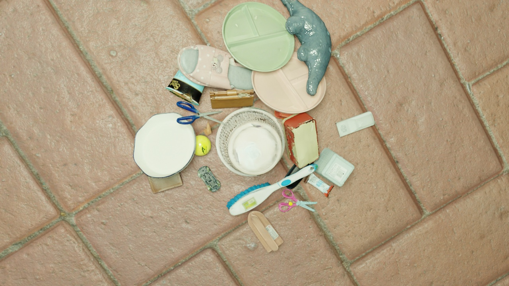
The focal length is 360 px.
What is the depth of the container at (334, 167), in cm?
115.7
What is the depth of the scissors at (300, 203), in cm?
121.3
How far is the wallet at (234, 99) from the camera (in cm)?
111.4
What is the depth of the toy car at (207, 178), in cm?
117.0
